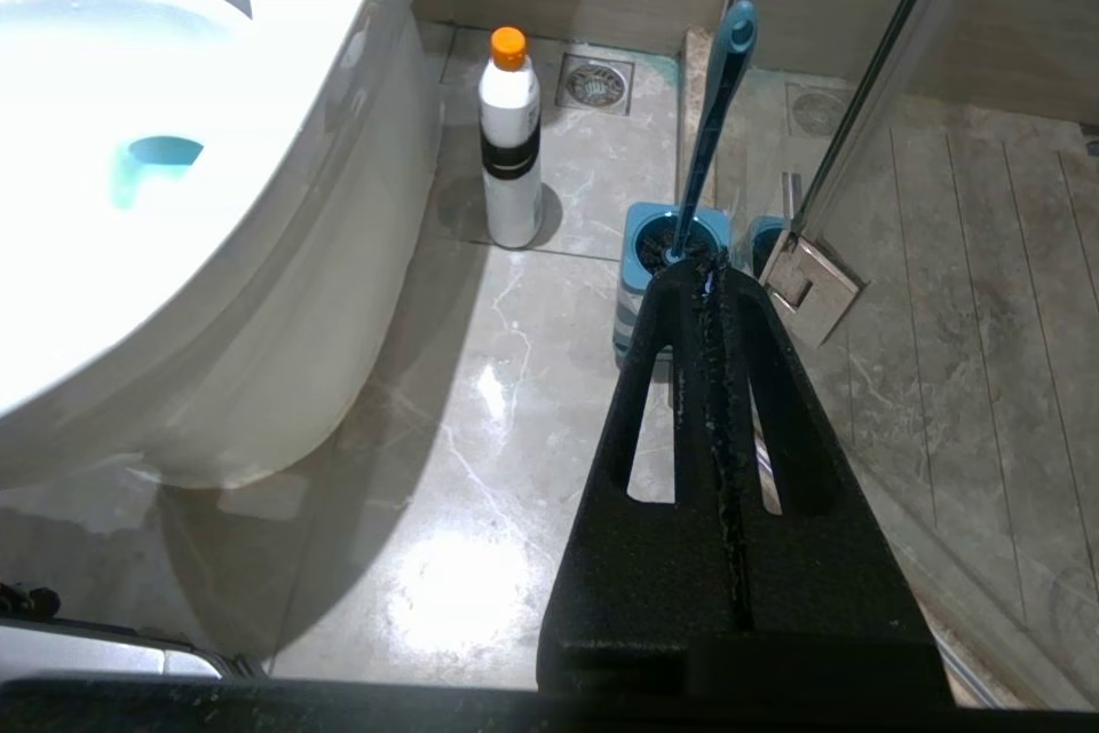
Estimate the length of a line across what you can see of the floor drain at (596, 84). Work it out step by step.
Actual size ≈ 9.9 cm
Opposite edges: (560, 79), (630, 89)
Size in the image = √((630 - 560)² + (89 - 79)²) = 71 px
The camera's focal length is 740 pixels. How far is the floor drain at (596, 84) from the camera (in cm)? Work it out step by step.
Distance from the camera = focal length · actual size / size in the image = 740 · 9.9 / 71 = 103.2 cm
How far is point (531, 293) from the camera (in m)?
0.85
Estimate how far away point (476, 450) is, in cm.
75.7
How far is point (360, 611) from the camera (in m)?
0.67
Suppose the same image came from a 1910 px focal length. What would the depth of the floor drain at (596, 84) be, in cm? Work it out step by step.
Distance from the camera = focal length · actual size / size in the image = 1910 · 9.9 / 71 = 266.3 cm
